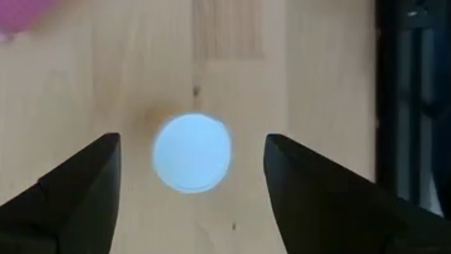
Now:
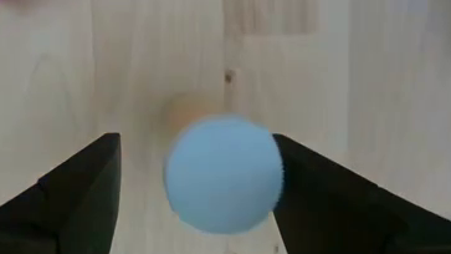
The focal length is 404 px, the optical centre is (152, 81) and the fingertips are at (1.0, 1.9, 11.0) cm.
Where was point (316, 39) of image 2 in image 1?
[262, 63]
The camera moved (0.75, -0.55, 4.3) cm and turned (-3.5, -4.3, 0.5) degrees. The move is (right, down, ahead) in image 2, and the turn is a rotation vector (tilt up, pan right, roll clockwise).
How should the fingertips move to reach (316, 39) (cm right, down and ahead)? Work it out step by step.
In image 1: (262, 63)
Lens distortion: small
Corrected for the turn = (262, 63) rotated by (3.5, 4.3, -0.5) degrees = (296, 36)
Shift in x = 296 - 316 = -20 px
Pixels from centre = 296 - 152 = 144 px
Depth = (focal length * move right - pixels from centre * move ahead) / shift = (404 * 0.75 - 144 * 4.3) / (-20) = (303 - 619.2) / (-20) = -316.2 / (-20) = 15.8 cm
Right of the camera = (x - centre x) * depth / focal length = (316 - 152) * 15.8 / 404 = 6.4 cm
Down from the camera = (y - centre y) * depth / focal length = (39 - 81) * 15.8 / 404 = -1.6 cm
From the fingertips = (right, down, depth) - fingertips = (6.4, -1.6, 15.8) - (1.0, 1.9, 11.0) = (5.4, -3.5, 4.8) cm
Between the fingers? no
